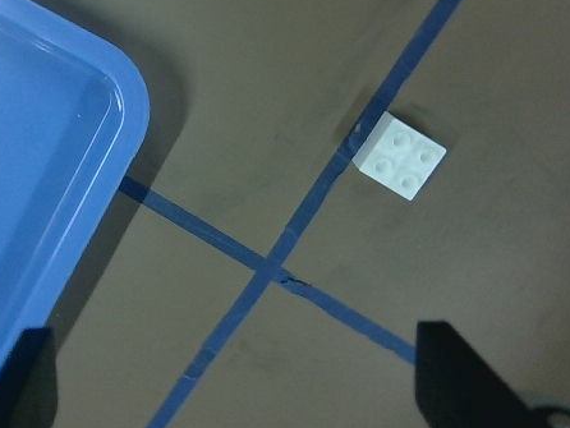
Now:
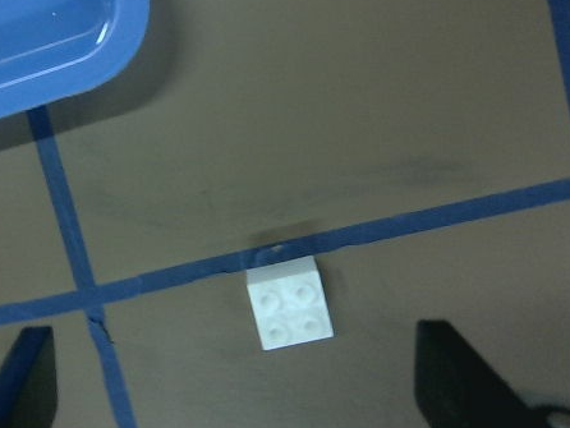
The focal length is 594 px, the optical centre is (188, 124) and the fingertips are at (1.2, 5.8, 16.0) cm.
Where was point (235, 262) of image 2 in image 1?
[340, 161]
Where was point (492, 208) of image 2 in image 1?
out of view
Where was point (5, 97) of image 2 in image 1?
[98, 194]
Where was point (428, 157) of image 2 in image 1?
out of view
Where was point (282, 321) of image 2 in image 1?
[404, 171]
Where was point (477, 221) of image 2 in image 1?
out of view
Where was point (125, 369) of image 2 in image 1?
[336, 294]
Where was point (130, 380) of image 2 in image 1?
[345, 298]
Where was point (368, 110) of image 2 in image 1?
out of view
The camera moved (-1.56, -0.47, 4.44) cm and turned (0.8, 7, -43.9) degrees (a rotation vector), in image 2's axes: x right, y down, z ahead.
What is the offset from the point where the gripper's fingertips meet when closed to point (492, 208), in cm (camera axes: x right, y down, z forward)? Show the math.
Match in image 1: out of view, so can't triangulate
Estimated depth ~ 27.0 cm
Right of the camera = (x - centre x) * depth / focal length = (492 - 188) * 27.0 / 594 = 13.8 cm
Down from the camera = (y - centre y) * depth / focal length = (208 - 124) * 27.0 / 594 = 3.8 cm
Offset = (right, down, depth) - fingertips = (13.8, 3.8, 27.0) - (1.2, 5.8, 16.0) = (12.6, -2.0, 11.0) cm
Between the fingers? no
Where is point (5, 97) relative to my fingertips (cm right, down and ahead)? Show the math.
Match in image 1: (98, 194)
Lens distortion: small
Corrected for the turn = (98, 194) rotated by (-0.8, -7, 43.9) degrees = (1, 92)
Parallax in y = 92 - 97 = -5 px, too small to triangulate
Estimated depth ~ 25.0 cm
Right of the camera = (x - centre x) * depth / focal length = (5 - 188) * 25.0 / 594 = -7.7 cm
Down from the camera = (y - centre y) * depth / focal length = (97 - 124) * 25.0 / 594 = -1.1 cm
Offset = (right, down, depth) - fingertips = (-7.7, -1.1, 25.0) - (1.2, 5.8, 16.0) = (-8.9, -6.9, 9.0) cm
Between the fingers? no
